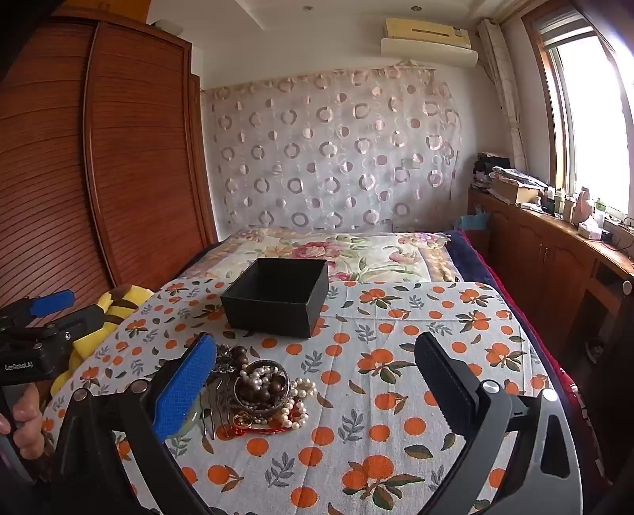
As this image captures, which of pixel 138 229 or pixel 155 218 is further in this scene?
pixel 155 218

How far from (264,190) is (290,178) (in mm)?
279

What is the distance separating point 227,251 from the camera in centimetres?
126.4

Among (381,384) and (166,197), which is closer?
(381,384)

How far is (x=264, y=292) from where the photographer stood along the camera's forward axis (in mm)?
414

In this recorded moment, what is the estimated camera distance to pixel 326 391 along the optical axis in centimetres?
23.3

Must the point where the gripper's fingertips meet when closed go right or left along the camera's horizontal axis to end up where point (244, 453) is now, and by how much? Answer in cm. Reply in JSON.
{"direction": "left", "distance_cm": 6.6}

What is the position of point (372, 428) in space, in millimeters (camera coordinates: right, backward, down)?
(53, -188, 150)

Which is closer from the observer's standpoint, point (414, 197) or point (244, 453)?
point (244, 453)

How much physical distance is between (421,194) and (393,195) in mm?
249

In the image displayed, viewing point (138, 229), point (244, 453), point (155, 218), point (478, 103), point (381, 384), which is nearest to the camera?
point (244, 453)

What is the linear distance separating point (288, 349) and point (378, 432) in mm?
155

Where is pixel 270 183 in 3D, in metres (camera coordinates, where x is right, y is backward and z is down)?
(-0.420, -2.134, -0.771)

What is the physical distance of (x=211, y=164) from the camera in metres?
2.107

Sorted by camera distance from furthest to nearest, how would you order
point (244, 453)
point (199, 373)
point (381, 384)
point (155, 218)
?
point (155, 218)
point (381, 384)
point (244, 453)
point (199, 373)

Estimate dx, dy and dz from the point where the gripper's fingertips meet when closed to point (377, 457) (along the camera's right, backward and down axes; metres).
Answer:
(0.052, -0.029, 0.128)

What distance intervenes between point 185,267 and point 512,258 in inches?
79.75

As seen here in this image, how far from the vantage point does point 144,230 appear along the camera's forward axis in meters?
0.903

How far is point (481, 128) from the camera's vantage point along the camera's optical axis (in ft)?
5.125

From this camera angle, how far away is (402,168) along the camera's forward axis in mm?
1891

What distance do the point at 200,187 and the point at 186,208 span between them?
0.666 ft

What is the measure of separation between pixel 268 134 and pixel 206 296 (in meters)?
1.961

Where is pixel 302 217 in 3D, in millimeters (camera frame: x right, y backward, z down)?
(-121, -2228, -459)

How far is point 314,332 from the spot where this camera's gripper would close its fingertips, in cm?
20.2

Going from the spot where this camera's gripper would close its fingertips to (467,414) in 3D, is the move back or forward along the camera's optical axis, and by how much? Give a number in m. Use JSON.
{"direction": "back", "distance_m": 0.074}

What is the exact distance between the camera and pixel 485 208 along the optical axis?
1590 millimetres

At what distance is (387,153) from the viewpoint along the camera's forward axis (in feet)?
6.099
